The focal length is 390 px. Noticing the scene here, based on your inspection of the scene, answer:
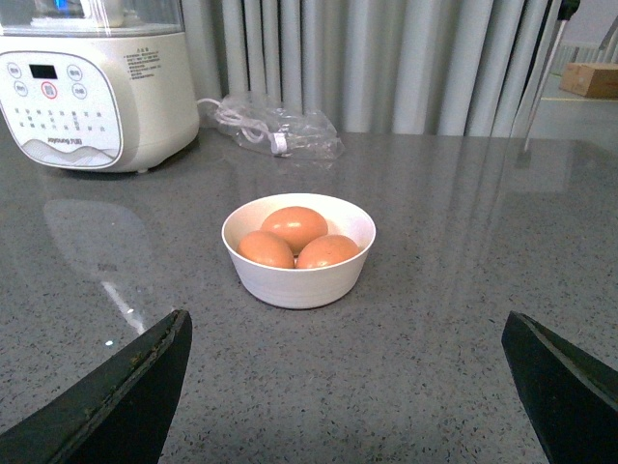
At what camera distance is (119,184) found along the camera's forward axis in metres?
0.484

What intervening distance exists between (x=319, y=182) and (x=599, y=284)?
12.38 inches

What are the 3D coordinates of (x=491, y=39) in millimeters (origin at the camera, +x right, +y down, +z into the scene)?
(291, -318, 612)

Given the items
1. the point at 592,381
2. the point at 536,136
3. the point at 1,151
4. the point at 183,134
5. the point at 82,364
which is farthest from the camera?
the point at 536,136

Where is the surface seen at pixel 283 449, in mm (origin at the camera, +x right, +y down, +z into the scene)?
(-13, 109, 195)

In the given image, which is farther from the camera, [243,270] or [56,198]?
[56,198]

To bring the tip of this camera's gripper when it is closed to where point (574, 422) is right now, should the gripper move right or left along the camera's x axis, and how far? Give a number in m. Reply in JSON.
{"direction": "right", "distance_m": 0.045}

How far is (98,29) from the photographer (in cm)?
42.1

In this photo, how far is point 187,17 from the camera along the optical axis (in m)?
0.622

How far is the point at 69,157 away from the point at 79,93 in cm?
8.3

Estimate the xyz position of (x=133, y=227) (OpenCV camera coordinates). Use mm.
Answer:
(-180, -10, 391)

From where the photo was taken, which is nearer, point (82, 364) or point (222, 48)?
point (82, 364)

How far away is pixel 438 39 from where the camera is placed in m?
0.625

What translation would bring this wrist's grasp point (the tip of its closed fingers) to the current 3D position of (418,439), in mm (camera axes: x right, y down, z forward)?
(49, 84, 100)

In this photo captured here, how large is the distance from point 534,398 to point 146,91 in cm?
49.2

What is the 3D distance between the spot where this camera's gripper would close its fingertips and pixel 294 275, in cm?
15.2

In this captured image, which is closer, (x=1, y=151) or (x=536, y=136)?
(x=1, y=151)

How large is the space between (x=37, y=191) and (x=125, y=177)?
100mm

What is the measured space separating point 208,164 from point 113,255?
0.773ft

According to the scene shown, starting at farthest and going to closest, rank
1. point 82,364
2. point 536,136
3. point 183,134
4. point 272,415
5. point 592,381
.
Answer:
point 536,136, point 183,134, point 82,364, point 272,415, point 592,381

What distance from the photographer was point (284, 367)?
0.239 meters

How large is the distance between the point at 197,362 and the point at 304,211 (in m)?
0.147

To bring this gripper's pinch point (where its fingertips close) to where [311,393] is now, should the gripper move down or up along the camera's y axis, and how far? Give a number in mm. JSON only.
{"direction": "down", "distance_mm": 69}

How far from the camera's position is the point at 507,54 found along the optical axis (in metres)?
0.616

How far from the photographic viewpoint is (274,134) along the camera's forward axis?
0.578m

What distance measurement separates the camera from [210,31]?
64.6 cm

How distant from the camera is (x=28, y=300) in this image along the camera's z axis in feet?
0.959
